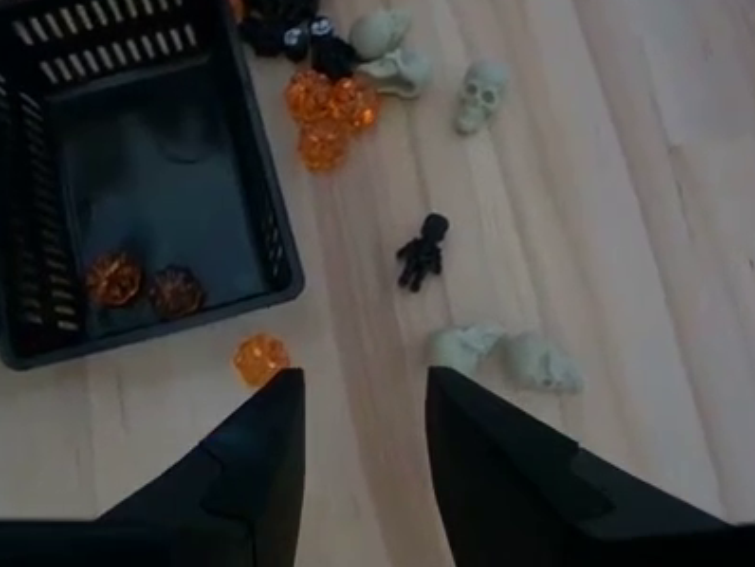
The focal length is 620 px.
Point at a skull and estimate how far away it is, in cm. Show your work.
Position in the image: (484, 84)
Edges: (468, 133), (492, 61)
Span in pixels = √((492 − 468)² + (133 − 61)²) = 76 px
Actual span ≈ 3.3 cm
Distance = focal length × actual span ÷ span in pixels = 620 × 3.3 ÷ 76 = 26.9 cm
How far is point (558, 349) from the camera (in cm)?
26.5
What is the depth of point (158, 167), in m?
0.291
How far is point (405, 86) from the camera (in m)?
0.288
